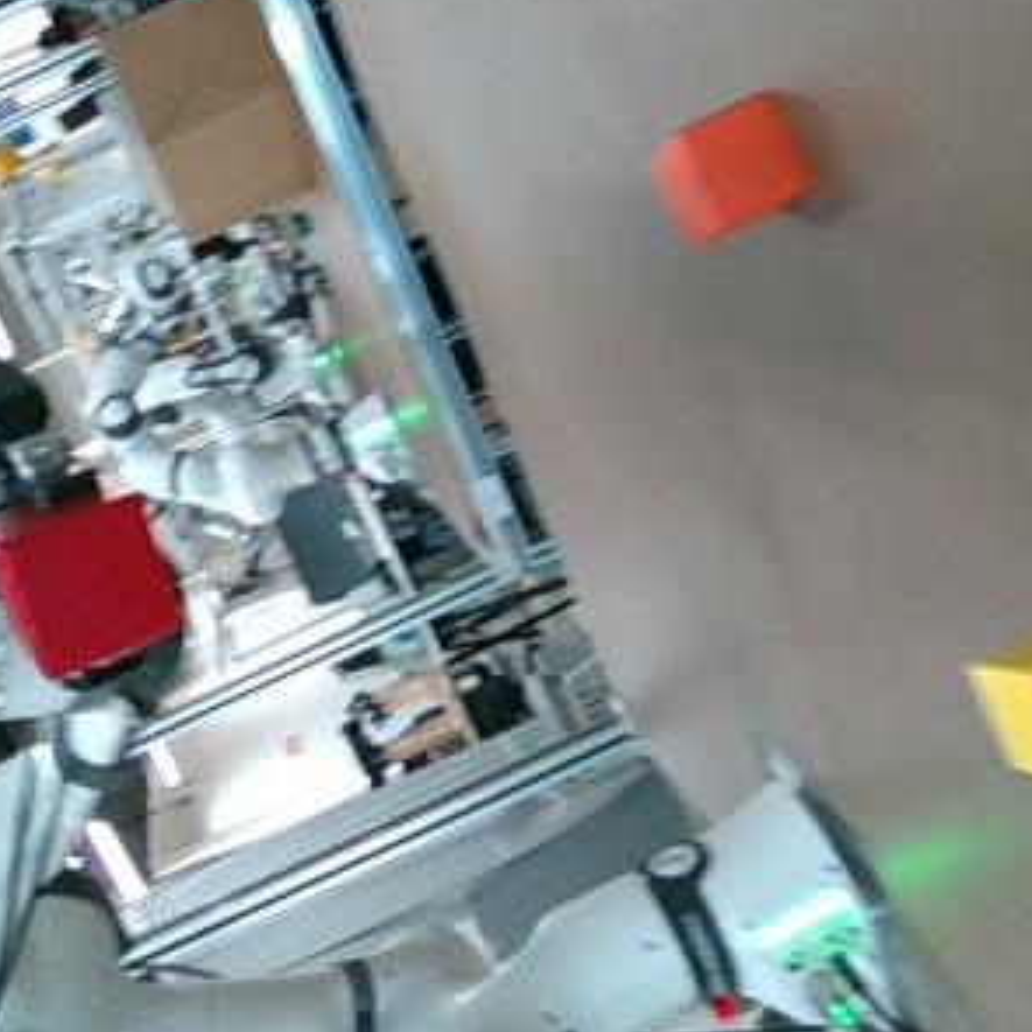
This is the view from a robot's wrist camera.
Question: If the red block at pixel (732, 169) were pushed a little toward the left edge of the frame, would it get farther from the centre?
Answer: No

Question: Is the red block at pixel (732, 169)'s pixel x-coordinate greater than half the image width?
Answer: Yes

